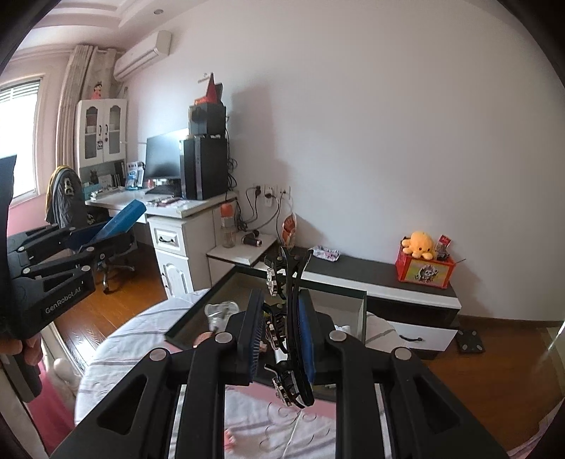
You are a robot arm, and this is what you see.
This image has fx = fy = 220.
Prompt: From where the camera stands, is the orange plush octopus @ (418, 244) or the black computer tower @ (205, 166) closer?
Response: the orange plush octopus

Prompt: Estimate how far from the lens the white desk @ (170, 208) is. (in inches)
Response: around 40.3 in

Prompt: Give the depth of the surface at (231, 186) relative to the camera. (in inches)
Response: around 56.7 in

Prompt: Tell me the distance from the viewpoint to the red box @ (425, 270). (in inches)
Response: around 37.8 in

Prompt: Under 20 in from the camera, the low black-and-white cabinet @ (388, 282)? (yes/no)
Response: no

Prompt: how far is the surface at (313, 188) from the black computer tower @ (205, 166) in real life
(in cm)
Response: around 63.7 cm

